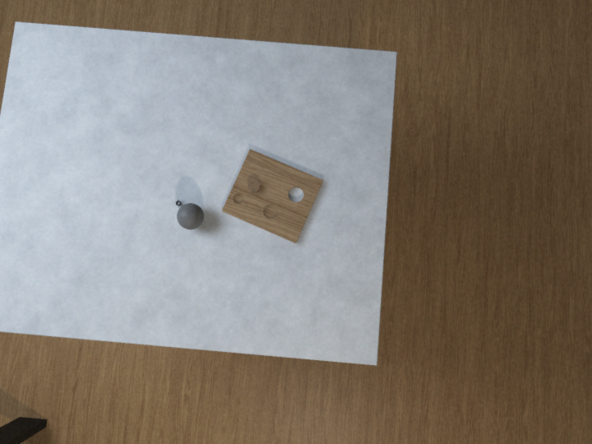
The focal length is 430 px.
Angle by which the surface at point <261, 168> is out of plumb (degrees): 90
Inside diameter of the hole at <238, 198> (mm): 27
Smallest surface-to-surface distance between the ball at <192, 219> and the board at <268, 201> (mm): 45
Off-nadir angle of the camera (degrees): 6
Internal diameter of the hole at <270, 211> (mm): 39
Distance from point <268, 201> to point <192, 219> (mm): 195
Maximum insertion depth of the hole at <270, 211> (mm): 5
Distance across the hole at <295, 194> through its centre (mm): 41
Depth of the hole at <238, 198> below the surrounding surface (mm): 6
